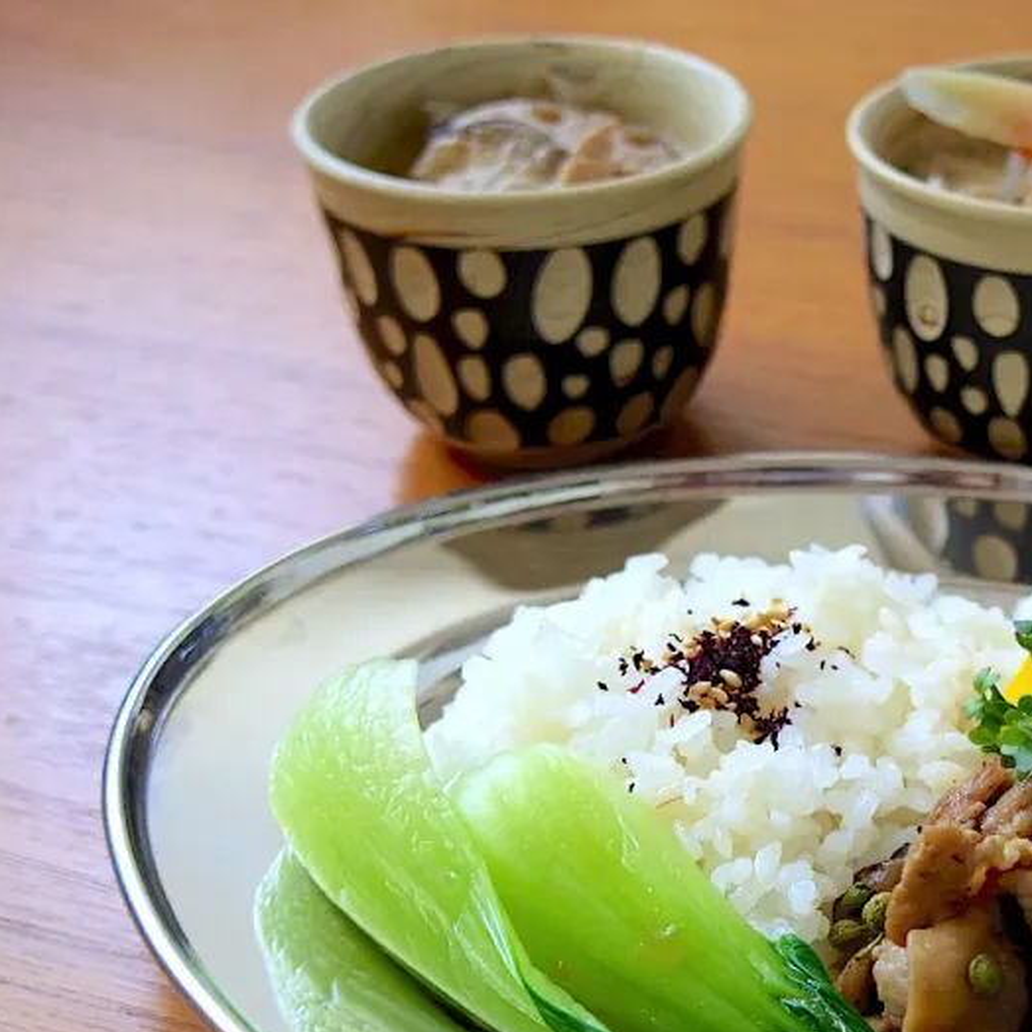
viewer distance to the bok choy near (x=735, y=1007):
38.0 cm
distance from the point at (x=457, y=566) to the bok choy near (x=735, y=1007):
12.8 cm
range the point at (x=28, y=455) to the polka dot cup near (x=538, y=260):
12.8 cm
